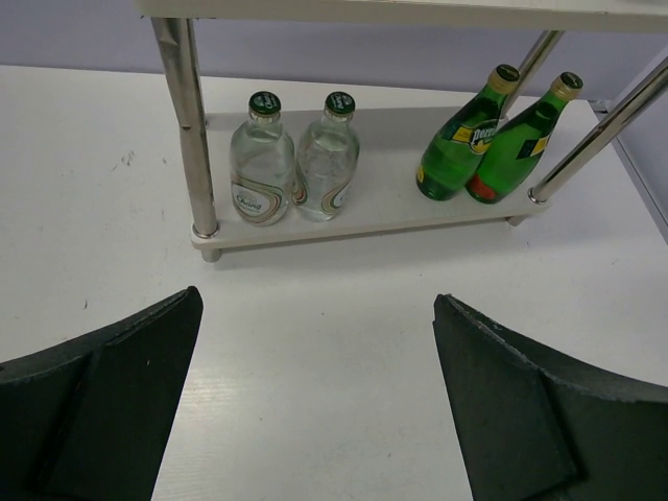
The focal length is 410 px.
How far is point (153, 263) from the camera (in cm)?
50.7
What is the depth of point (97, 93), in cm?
60.8
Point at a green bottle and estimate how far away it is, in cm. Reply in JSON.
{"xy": [453, 156], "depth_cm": 47.5}
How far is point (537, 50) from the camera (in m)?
0.537
